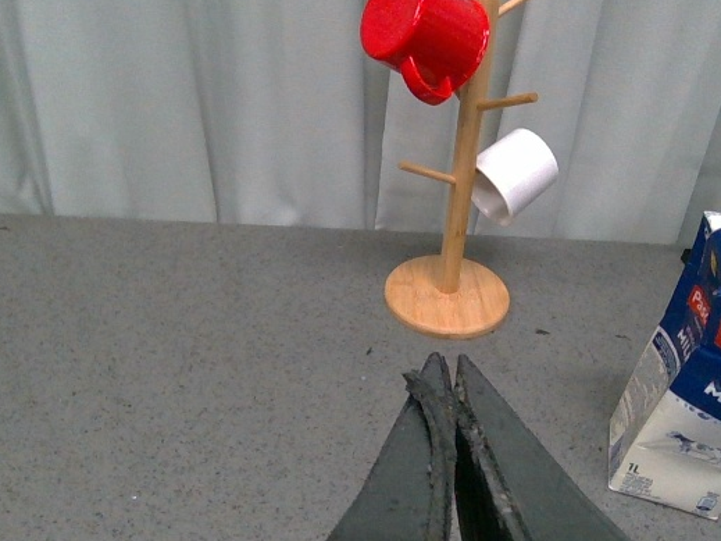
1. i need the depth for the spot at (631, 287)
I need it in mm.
616
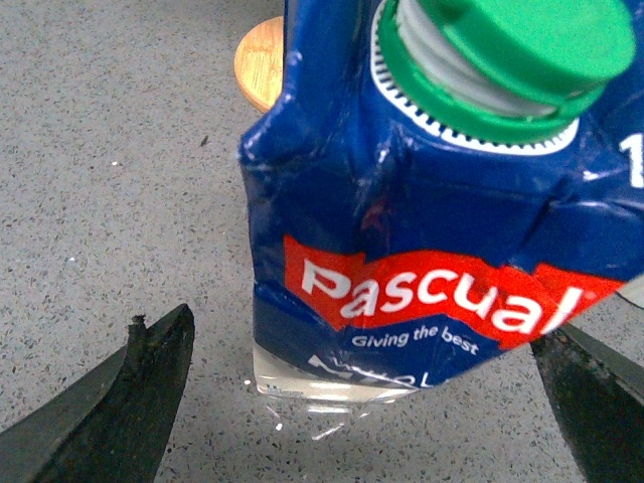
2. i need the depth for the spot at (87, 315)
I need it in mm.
219
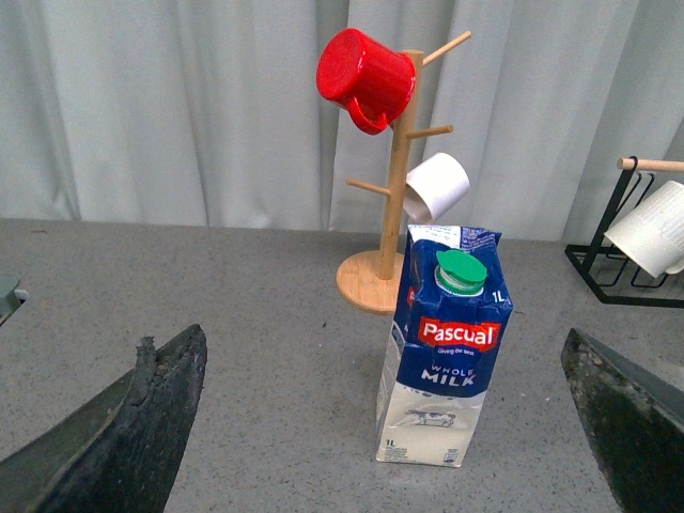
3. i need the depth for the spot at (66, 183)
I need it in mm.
664
